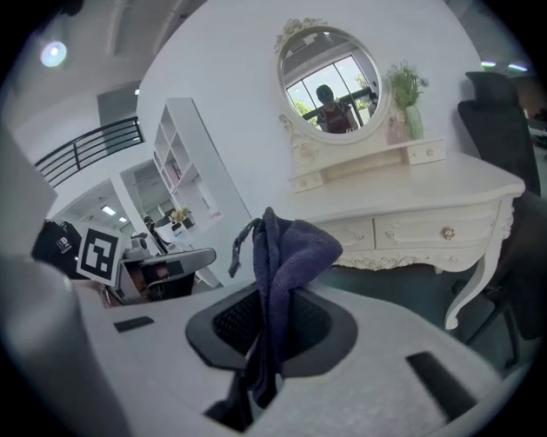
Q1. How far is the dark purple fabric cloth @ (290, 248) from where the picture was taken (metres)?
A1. The distance between the lens and the dark purple fabric cloth @ (290, 248) is 0.096 m.

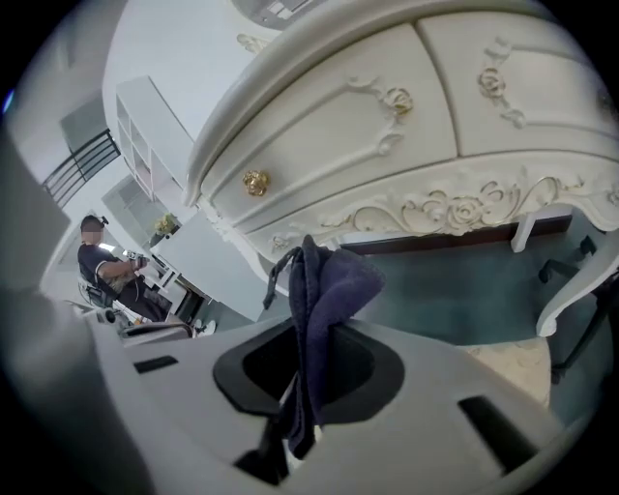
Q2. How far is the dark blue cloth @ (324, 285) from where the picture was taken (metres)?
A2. The distance between the lens and the dark blue cloth @ (324, 285) is 0.095 m.

